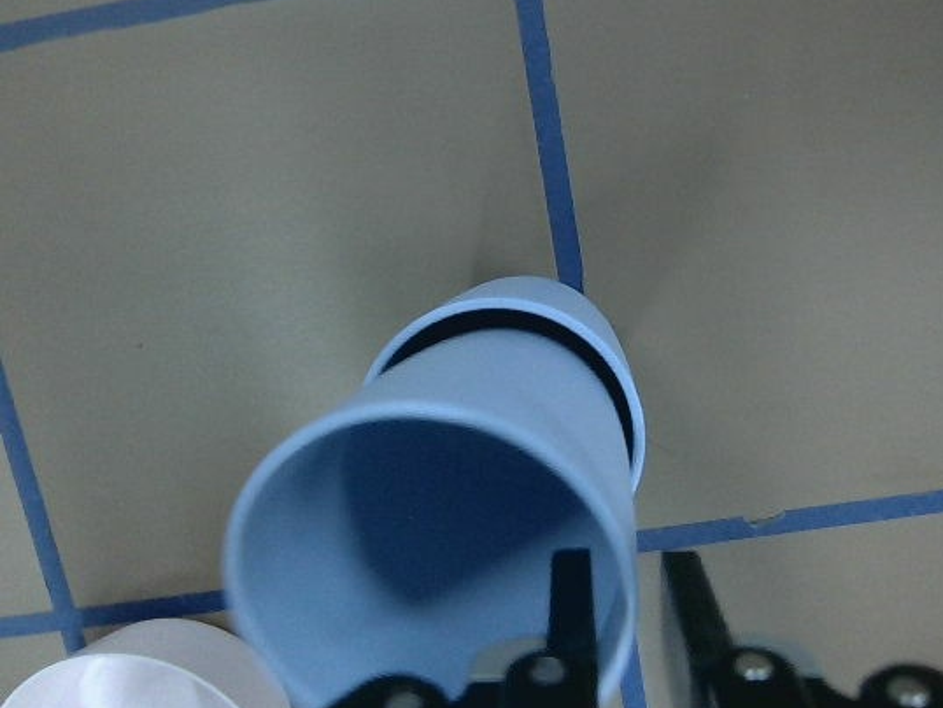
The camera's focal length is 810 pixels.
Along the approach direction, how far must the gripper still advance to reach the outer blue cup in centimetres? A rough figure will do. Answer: About 3 cm.
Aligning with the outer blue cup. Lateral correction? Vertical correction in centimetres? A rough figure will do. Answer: 5 cm to the left; 0 cm up.
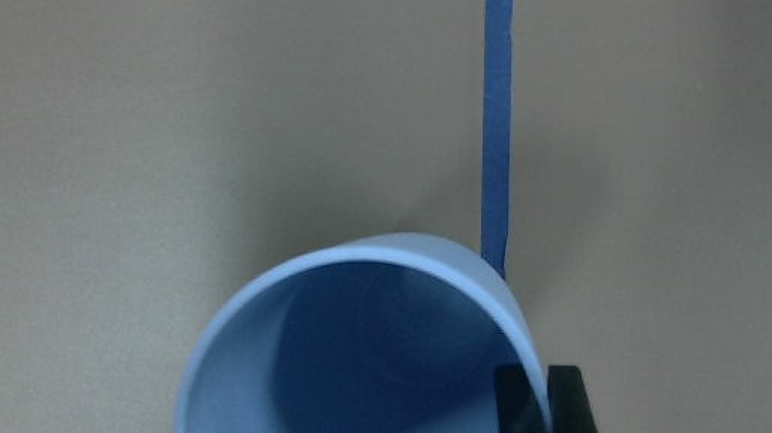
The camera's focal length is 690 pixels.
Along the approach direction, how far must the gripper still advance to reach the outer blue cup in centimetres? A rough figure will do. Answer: About 7 cm.
